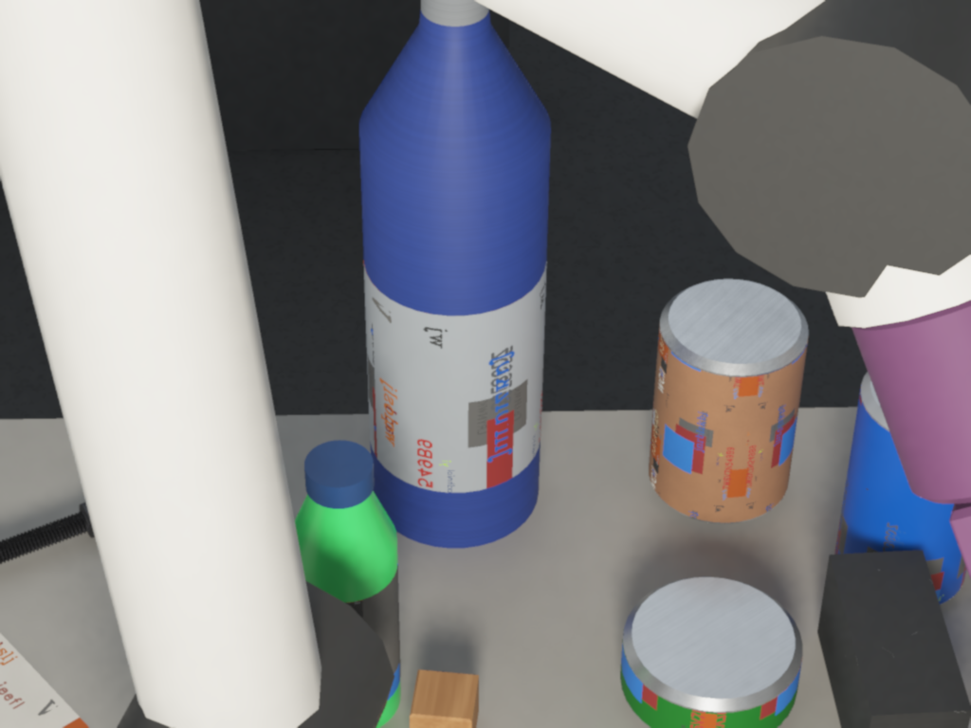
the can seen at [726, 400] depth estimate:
43.4 inches.
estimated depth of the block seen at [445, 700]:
40.8 inches.
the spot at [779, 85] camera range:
26.4 inches.
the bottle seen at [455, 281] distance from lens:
40.7 inches.
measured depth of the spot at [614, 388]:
94.4 inches.
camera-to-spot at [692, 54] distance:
26.4 inches.
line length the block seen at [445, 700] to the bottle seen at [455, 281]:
7.6 inches.
